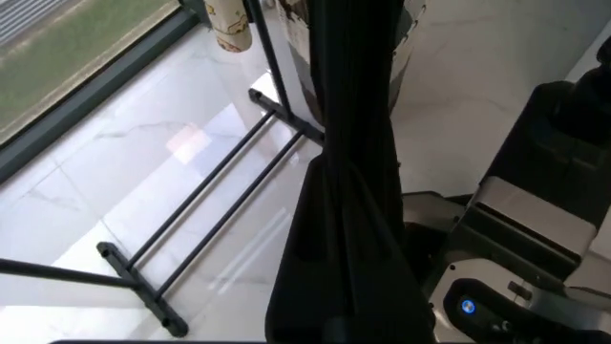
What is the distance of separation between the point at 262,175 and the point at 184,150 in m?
0.274

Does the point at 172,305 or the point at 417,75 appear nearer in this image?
the point at 172,305

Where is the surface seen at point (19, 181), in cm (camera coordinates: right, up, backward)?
(-93.7, -3.4, -101.8)

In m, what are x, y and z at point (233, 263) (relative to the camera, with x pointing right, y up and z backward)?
(-0.188, -0.244, -0.827)

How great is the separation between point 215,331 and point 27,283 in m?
0.574

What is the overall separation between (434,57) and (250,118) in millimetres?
694

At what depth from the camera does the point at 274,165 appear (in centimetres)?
95.1

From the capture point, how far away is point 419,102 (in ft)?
3.514

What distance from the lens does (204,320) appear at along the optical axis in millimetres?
766

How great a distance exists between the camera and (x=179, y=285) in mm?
814

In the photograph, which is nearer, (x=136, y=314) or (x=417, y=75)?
(x=136, y=314)

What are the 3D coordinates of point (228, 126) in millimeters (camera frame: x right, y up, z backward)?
(-247, 144, -1021)

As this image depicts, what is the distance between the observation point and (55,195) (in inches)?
38.58

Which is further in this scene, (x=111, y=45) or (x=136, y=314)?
(x=111, y=45)

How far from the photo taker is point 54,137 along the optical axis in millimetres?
1052

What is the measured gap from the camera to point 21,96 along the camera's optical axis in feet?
3.239

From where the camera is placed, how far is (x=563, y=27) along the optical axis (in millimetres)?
1095

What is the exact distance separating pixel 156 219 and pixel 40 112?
58.0 centimetres

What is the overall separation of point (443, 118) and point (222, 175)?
733 millimetres

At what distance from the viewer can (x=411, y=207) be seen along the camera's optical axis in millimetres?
633

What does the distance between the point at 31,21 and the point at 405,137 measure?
1189 millimetres
